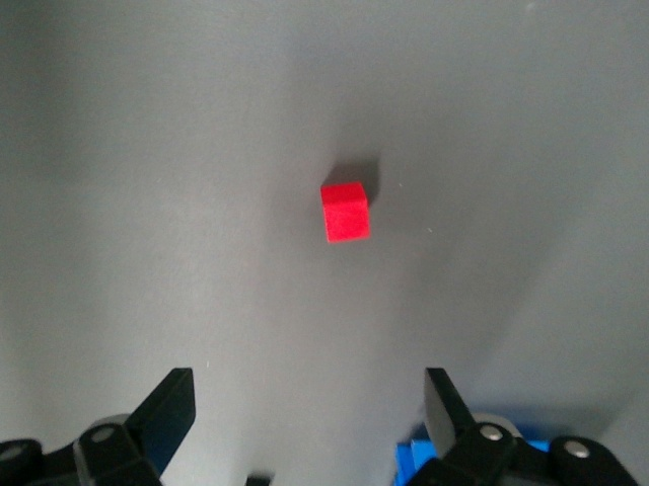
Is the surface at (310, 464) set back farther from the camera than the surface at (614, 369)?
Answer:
Yes.
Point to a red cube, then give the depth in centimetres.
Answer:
(345, 213), 30 centimeters
